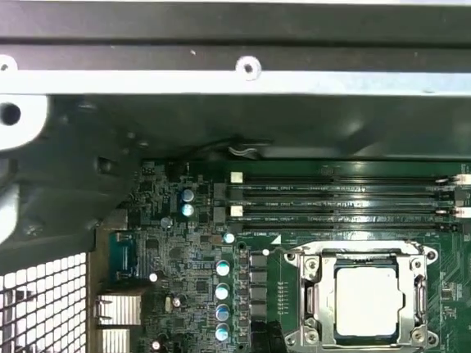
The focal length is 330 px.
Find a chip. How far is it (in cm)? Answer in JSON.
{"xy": [368, 300], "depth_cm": 20.5}
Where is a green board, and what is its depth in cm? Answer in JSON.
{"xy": [185, 269], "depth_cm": 21.1}
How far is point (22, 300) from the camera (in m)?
0.122
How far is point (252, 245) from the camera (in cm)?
21.2
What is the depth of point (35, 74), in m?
0.066
